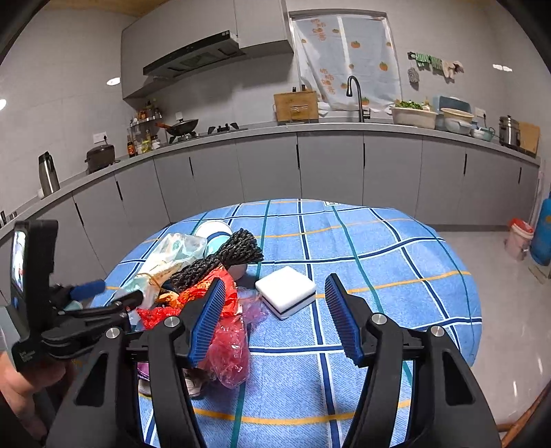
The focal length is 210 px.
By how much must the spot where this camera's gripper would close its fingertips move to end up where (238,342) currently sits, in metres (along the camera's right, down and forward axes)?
(-0.029, 0.057, 0.023)

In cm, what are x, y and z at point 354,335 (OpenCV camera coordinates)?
(3.1, 4.2, 7.0)

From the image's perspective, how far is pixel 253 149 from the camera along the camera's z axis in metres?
1.371

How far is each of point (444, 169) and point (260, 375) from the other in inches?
63.29

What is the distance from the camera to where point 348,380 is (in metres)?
0.147

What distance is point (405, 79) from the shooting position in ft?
4.198

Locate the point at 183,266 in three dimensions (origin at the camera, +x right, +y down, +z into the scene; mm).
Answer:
(-114, 51, 253)

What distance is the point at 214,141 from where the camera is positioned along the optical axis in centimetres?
140.4

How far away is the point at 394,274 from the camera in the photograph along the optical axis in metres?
0.259

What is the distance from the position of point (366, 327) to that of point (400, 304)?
18.8 cm

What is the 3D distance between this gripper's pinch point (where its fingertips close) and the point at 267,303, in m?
0.129

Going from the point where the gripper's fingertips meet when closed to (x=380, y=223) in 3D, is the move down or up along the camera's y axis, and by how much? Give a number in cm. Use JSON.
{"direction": "up", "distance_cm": 4.1}

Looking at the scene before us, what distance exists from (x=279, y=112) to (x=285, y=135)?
19.95 inches

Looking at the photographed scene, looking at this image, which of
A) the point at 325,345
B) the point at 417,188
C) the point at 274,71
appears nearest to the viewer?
the point at 325,345

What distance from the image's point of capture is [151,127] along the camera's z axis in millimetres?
1933

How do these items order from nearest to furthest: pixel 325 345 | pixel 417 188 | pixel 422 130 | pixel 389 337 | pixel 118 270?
pixel 389 337
pixel 325 345
pixel 118 270
pixel 422 130
pixel 417 188

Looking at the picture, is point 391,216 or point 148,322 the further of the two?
point 391,216

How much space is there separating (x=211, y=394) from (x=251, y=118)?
200.6 centimetres

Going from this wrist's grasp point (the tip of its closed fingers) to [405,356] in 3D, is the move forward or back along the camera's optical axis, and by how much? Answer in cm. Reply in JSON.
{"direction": "back", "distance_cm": 6.9}

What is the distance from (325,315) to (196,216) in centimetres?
40.2

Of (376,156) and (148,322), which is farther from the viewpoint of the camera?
(376,156)

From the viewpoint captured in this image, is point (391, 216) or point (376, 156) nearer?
point (391, 216)

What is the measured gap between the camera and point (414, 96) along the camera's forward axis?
1320 mm

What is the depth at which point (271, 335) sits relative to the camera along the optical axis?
0.698 ft

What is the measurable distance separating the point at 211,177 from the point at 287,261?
4.526 ft

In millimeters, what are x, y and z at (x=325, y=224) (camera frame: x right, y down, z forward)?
(103, -4, 411)
